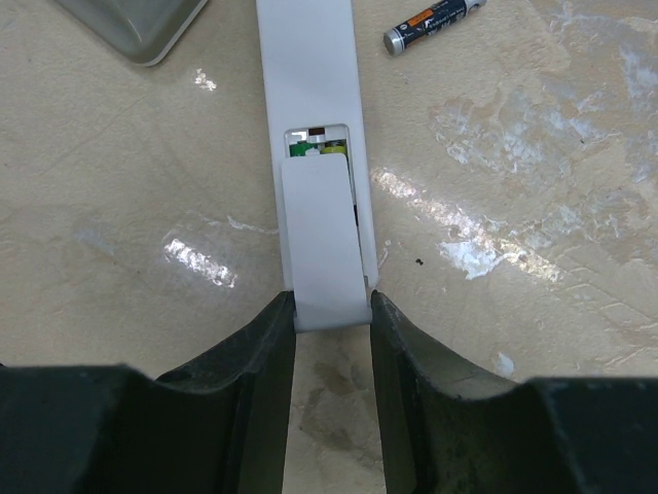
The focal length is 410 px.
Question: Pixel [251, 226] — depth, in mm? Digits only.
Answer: 170

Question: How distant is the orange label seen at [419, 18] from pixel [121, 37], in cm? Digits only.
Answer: 11.4

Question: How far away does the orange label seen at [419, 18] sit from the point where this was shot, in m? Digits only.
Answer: 0.157

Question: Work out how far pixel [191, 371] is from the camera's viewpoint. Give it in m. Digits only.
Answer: 0.078

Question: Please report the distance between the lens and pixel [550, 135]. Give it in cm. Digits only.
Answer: 16.7

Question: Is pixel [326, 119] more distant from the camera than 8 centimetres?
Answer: Yes.

